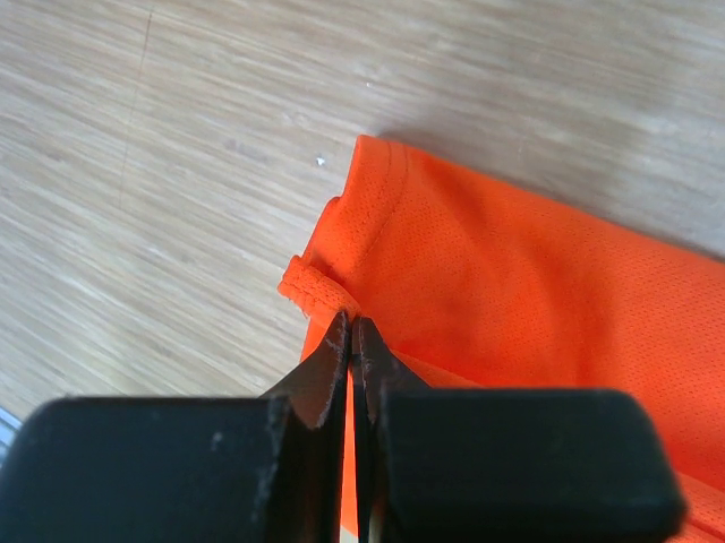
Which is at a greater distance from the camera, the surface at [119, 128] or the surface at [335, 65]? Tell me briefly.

Farther: the surface at [119, 128]

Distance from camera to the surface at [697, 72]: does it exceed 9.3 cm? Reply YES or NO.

YES.

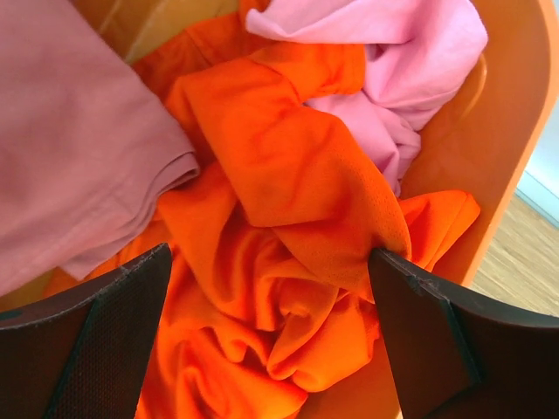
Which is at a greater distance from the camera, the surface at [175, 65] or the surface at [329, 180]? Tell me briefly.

Farther: the surface at [175, 65]

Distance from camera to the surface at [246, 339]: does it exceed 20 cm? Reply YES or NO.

NO.

